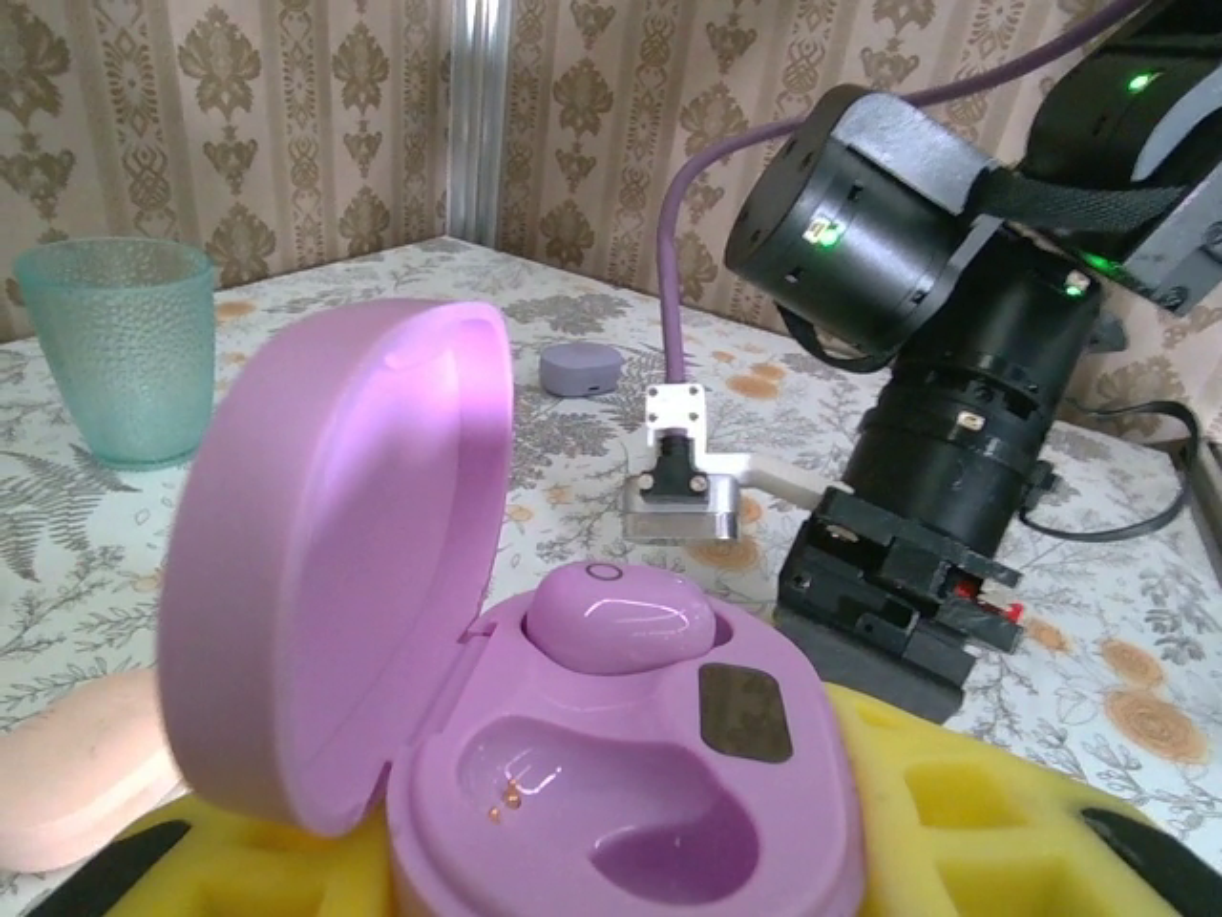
<question>Which is at less depth: the earbud or the teal cup?
A: the teal cup
B: the earbud</question>
<answer>B: the earbud</answer>
<question>Give me the longest visible dimension of the earbud. Answer in centimetres.</question>
<answer>2.0 centimeters.</answer>
<question>Estimate the actual length of the teal cup.
A: 11.3 centimeters
B: 21.4 centimeters</question>
<answer>A: 11.3 centimeters</answer>
<question>how far away is the purple charging case at column 340, row 686 from the camera in this shot
A: 6.3 centimeters
B: 3.6 centimeters</question>
<answer>A: 6.3 centimeters</answer>
